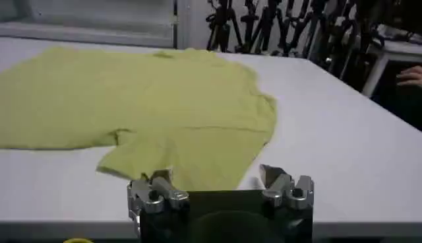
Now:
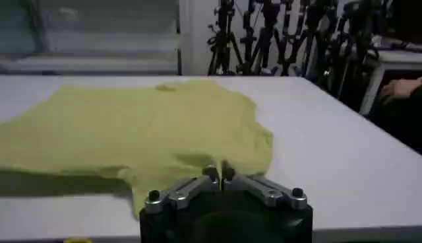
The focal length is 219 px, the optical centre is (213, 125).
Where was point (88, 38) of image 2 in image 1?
out of view
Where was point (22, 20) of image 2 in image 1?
out of view
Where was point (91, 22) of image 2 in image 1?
out of view
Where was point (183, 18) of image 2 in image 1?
out of view
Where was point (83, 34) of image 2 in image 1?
out of view
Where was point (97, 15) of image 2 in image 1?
out of view
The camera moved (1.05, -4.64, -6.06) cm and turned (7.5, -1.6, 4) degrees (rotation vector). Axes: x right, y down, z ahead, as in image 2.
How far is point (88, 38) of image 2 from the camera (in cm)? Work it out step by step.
Same point in image 1: out of view, so can't triangulate
Depth: about 140.7 cm
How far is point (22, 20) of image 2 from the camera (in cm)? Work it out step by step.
Same point in image 1: out of view, so can't triangulate
Depth: about 128.0 cm
